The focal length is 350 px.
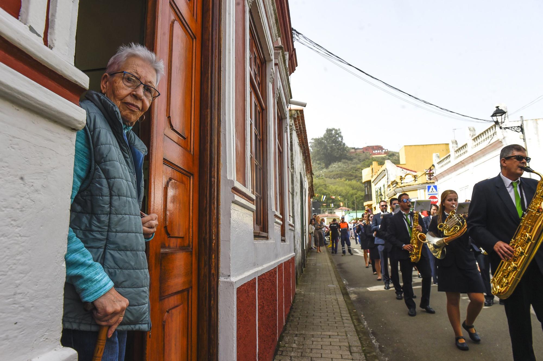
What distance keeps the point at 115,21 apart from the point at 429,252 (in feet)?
27.5

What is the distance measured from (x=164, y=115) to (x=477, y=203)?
315 centimetres

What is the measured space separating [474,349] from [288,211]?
403cm

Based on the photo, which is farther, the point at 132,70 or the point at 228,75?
the point at 228,75

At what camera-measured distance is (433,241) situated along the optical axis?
473cm

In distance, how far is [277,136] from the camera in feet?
20.1

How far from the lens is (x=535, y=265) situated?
3.05 m

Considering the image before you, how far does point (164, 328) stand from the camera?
74.7 inches

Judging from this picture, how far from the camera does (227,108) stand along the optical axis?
8.70 feet

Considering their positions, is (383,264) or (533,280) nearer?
(533,280)

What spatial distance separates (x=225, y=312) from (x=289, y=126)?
21.4 feet

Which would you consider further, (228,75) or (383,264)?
(383,264)

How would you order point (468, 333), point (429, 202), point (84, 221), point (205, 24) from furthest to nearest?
point (429, 202), point (468, 333), point (205, 24), point (84, 221)

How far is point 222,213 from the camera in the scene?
99.0 inches

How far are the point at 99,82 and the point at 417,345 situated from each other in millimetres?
4711

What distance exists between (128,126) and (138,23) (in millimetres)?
1736

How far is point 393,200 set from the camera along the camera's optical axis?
8133 mm

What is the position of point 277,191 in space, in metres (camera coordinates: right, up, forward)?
(0.09, -0.19, 5.74)

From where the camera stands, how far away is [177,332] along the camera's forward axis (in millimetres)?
2084

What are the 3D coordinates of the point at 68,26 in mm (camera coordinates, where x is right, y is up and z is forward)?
(-583, 443, 1009)

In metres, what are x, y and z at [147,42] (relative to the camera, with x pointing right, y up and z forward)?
(-0.69, 0.77, 1.96)

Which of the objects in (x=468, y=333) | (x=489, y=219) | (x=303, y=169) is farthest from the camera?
(x=303, y=169)

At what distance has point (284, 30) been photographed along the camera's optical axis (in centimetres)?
686
